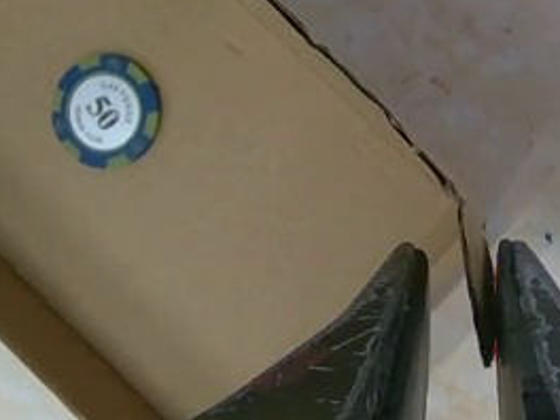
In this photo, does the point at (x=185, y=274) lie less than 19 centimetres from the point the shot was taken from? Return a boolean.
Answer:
false
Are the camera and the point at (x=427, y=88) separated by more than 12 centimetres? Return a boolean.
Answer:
true
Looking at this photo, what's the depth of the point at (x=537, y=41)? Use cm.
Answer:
28.8
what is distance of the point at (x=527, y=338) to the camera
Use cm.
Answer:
10.0
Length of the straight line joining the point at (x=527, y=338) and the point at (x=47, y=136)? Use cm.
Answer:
27.5
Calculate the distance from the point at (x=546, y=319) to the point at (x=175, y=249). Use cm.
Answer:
24.2
